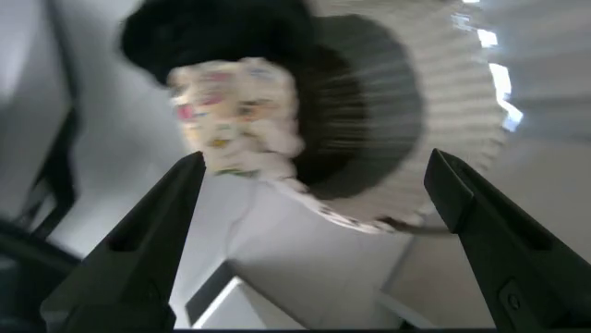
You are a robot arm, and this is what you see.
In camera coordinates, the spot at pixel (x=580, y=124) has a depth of 1017 millimetres.
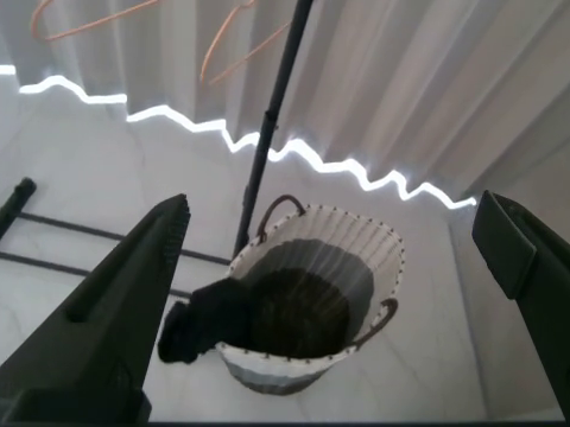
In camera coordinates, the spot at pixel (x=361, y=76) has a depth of 1310 millimetres.
